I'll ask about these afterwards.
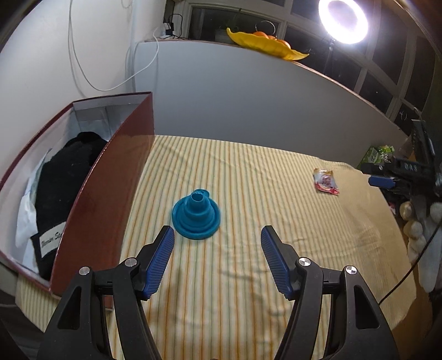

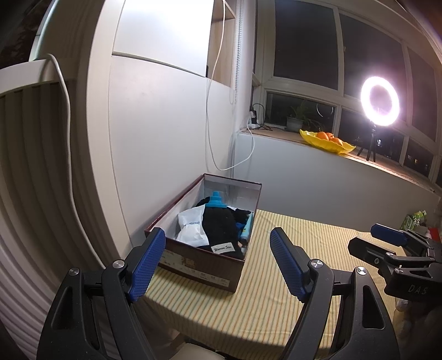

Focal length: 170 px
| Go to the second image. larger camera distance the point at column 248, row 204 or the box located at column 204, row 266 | The point at column 248, row 204. |
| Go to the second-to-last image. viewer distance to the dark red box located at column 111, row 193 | 146 millimetres. |
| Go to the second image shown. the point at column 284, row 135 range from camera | 852 millimetres. |
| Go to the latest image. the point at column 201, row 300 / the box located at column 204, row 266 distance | 73 millimetres. |
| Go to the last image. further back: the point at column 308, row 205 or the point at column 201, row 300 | The point at column 308, row 205. |
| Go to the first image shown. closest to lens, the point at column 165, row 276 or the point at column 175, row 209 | The point at column 165, row 276. |
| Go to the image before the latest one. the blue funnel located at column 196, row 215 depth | 183 millimetres. |
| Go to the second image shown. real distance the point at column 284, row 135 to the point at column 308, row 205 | 396 millimetres. |
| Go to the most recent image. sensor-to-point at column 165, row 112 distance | 300 millimetres. |
